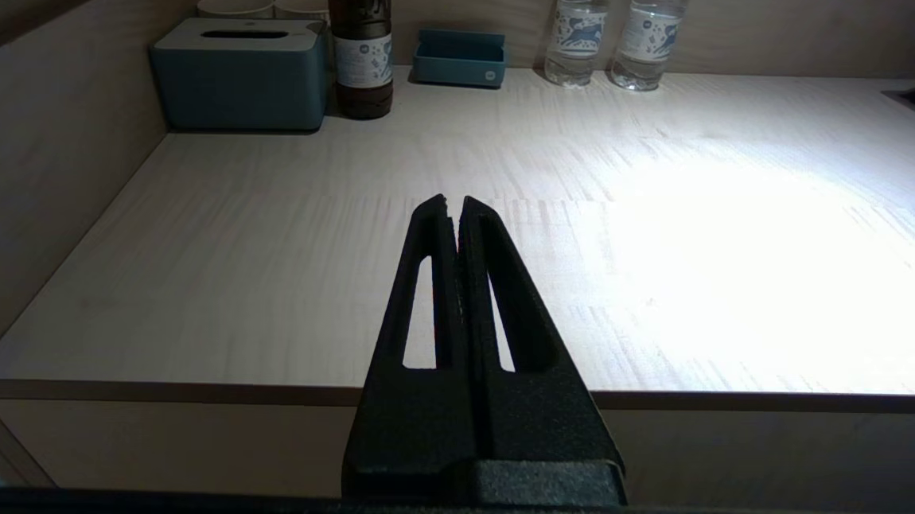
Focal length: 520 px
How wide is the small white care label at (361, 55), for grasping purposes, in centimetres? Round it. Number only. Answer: 6
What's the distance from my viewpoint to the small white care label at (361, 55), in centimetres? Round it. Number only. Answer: 54
